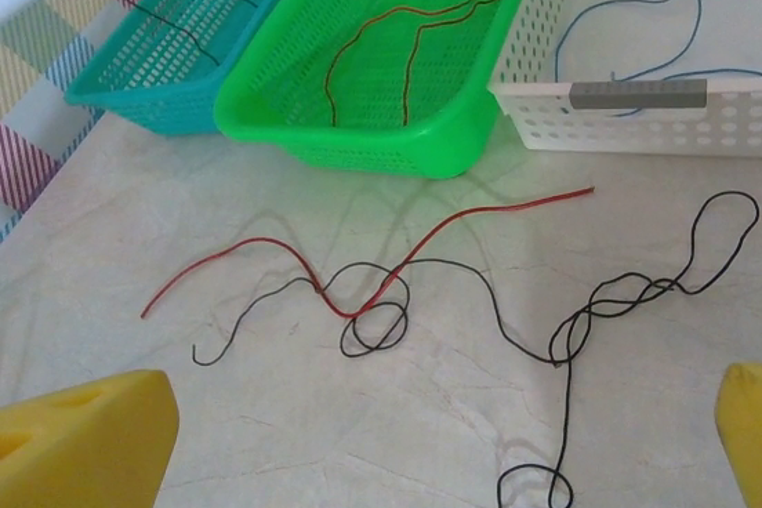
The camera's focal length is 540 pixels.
The left/right gap between the gripper fingers and the grey strip at pixel 685,93 measures 14 cm to the right.
Along the gripper's pointing direction, the grey strip at pixel 685,93 lies ahead of the fingertips by 24 cm.
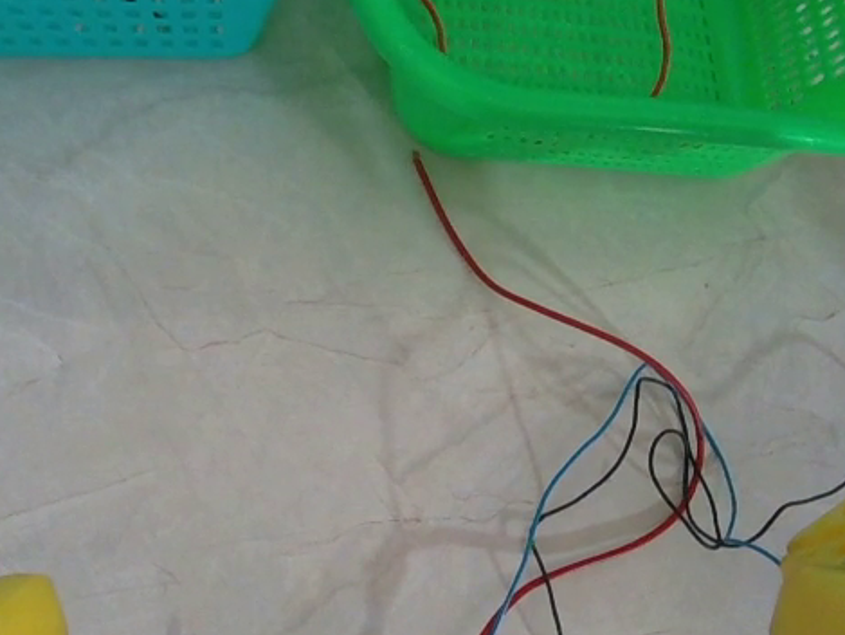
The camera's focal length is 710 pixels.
The left/right gap between the gripper fingers and the green basket at pixel 815,35 measures 20 cm to the right.
Along the gripper's pointing direction, the green basket at pixel 815,35 lies ahead of the fingertips by 31 cm.
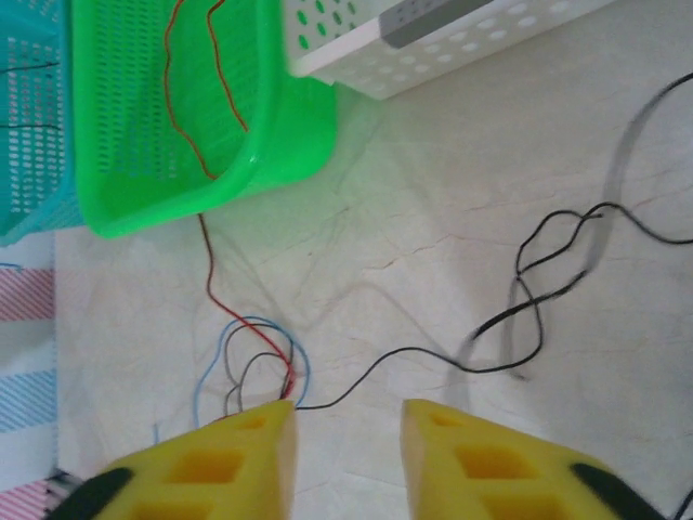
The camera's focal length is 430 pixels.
The left/right gap between the gripper fingers and the green basket at pixel 141,176 measures 19 cm to the left.
Along the gripper's pointing direction, the white basket at pixel 344,42 lies ahead of the fingertips by 16 cm.
